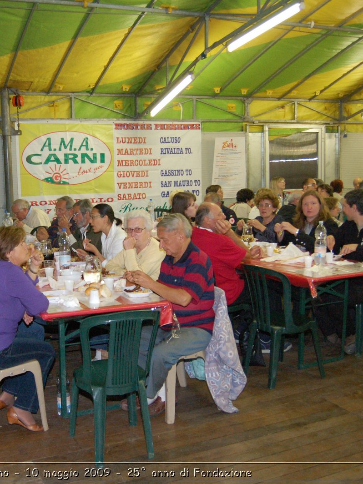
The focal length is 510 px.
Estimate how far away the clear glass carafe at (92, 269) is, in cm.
429.7
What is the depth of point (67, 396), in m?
4.012
